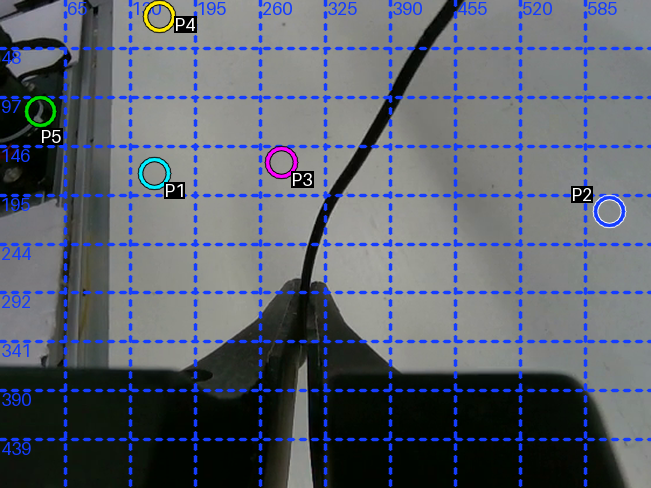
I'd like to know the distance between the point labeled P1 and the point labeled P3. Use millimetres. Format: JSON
{"result_mm": 122}
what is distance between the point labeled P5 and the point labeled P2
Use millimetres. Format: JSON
{"result_mm": 536}
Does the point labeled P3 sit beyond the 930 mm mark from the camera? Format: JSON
{"result": false}
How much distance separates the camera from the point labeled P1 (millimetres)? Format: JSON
{"result_mm": 420}
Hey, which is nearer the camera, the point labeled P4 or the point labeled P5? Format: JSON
{"result": "point labeled P5"}
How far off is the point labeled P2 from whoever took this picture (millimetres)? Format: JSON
{"result_mm": 306}
